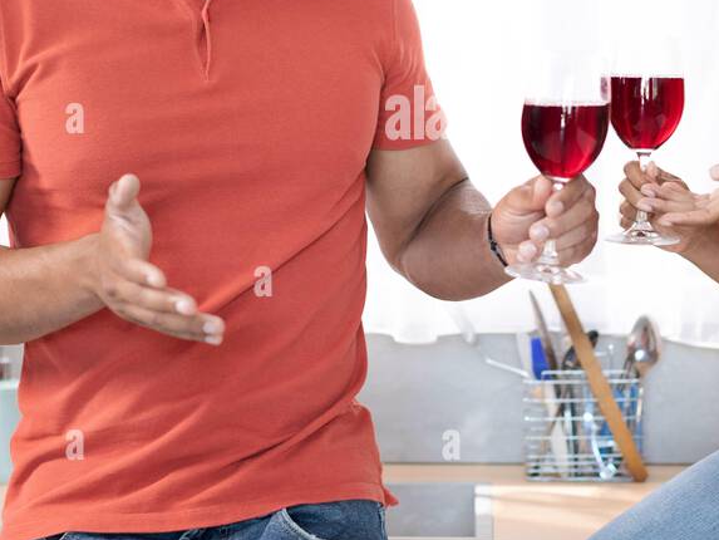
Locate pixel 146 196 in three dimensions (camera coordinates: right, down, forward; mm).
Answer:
(-203, -70, 1610)

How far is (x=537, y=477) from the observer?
7.37ft

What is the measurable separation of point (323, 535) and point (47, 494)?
0.86ft

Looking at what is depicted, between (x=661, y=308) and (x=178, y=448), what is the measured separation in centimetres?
92

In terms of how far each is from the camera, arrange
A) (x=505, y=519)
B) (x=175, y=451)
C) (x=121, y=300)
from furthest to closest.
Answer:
(x=505, y=519) → (x=175, y=451) → (x=121, y=300)

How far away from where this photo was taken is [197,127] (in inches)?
63.4

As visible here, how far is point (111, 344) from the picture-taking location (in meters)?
1.62

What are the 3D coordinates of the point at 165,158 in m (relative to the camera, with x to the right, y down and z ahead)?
(-0.18, -0.11, 1.61)

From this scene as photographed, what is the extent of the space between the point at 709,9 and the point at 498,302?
49 centimetres

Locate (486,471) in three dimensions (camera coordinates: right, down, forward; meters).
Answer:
(0.18, 0.28, 2.32)

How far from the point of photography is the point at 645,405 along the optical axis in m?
2.35

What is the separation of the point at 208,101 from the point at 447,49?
2.33 ft

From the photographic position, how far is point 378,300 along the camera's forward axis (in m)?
2.31

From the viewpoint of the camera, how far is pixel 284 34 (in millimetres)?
1658

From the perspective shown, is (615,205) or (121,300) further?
(615,205)

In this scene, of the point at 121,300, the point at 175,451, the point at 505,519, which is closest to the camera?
the point at 121,300

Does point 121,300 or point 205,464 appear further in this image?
point 205,464

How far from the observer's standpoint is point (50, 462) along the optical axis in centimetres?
162

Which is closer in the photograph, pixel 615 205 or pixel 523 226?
pixel 523 226

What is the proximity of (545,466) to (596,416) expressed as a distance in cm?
10

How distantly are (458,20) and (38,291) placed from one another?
0.92m

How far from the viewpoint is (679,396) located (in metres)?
2.34

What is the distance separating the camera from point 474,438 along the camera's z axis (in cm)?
236
